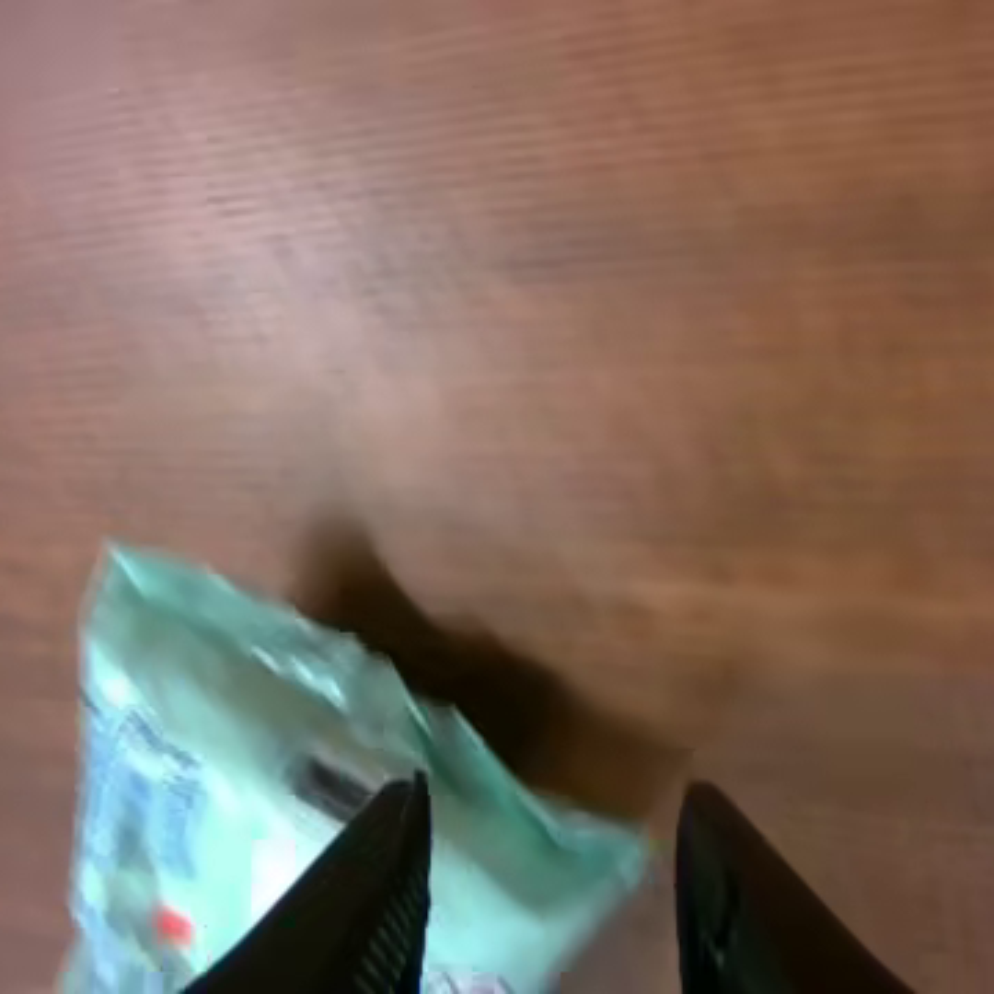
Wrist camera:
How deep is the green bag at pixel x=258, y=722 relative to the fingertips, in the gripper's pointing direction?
18mm
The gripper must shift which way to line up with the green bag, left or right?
Left
